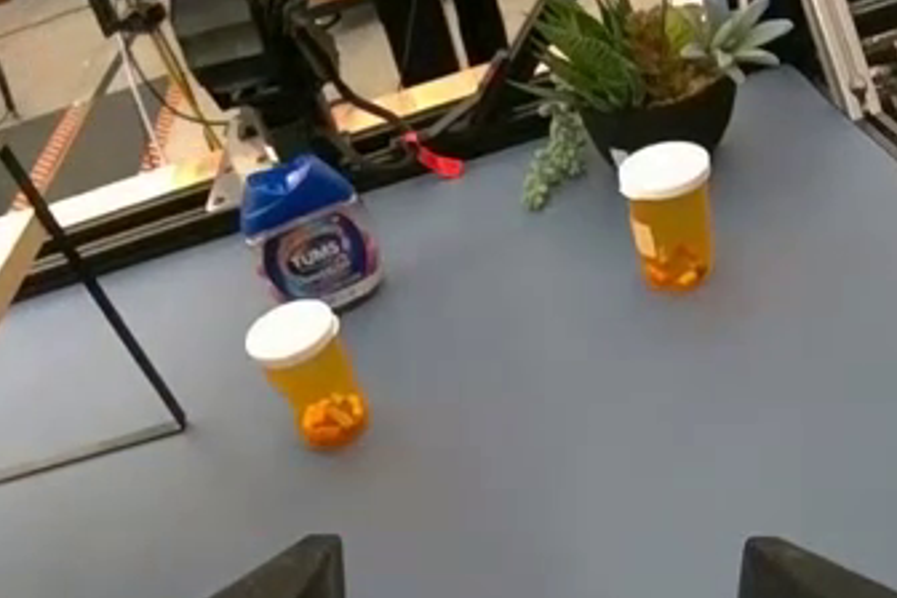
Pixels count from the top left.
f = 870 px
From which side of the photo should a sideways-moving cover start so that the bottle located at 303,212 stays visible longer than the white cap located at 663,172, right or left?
right
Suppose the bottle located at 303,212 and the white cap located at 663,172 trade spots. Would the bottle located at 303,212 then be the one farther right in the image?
yes
